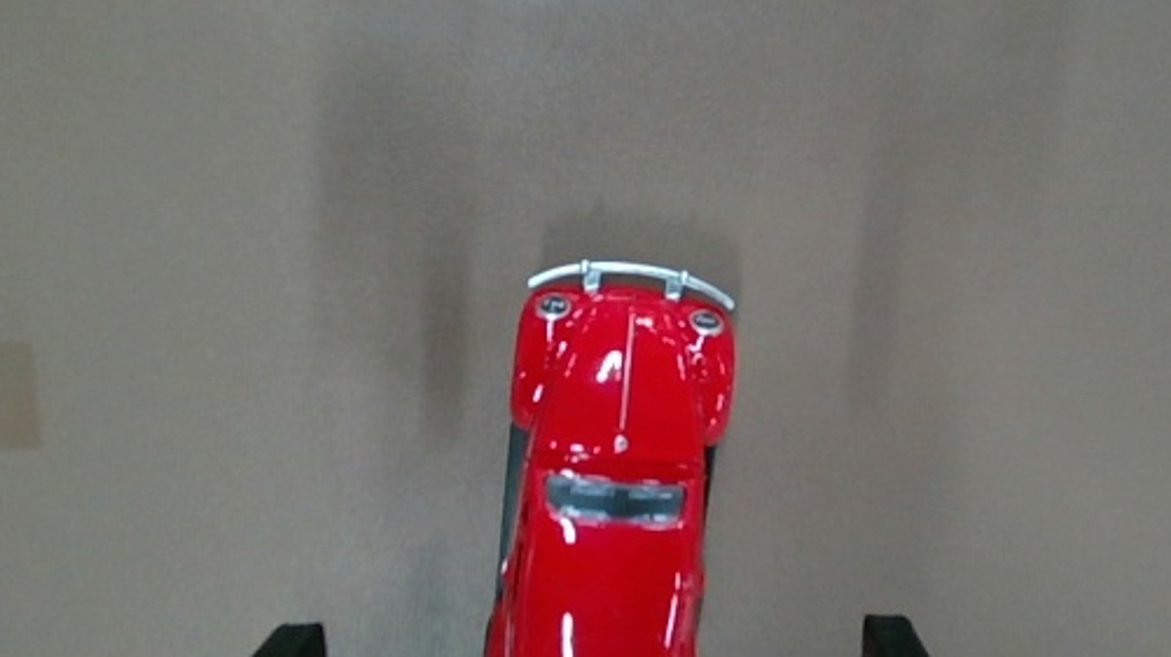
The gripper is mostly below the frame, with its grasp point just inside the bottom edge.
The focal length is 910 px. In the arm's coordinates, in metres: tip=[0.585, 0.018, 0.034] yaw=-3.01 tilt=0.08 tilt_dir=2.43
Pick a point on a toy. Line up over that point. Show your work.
Toy: pixel (604, 531)
Going straight down, the gripper lands at: (600, 611)
Offset right in the image ≈ 0.001 m
Offset up in the image ≈ 0.016 m
Image right, in the arm's axes = (cos(yaw), sin(yaw)) = (cos(-3.01), sin(-3.01)) = (-0.991, -0.131)
Image up, in the arm's axes = (-sin(yaw), cos(yaw)) = (0.131, -0.991)
Move = offset right × image right + offset up × image up = 0.001 × (-0.991, -0.131) + 0.016 × (0.131, -0.991) = (0.001, -0.016) m
New position = tip + move = (0.585, 0.018) + (0.001, -0.016) = (0.586, 0.002) m
Length of the move = √(0.001² + (-0.016)²) = 0.016 m
Lined up before the move (within 0.02 m)? 0.016 < 0.02, so yes
